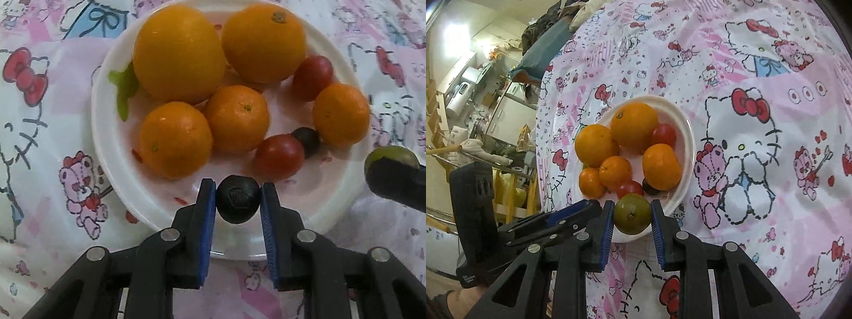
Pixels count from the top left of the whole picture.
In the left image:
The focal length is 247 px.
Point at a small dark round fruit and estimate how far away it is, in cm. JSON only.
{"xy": [238, 198], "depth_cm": 11.4}
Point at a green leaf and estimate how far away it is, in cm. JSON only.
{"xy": [124, 89], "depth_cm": 14.8}
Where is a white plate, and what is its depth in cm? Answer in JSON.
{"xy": [102, 118], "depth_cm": 13.1}
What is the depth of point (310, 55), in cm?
19.8
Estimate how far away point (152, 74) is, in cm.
12.9
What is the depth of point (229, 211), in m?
0.113
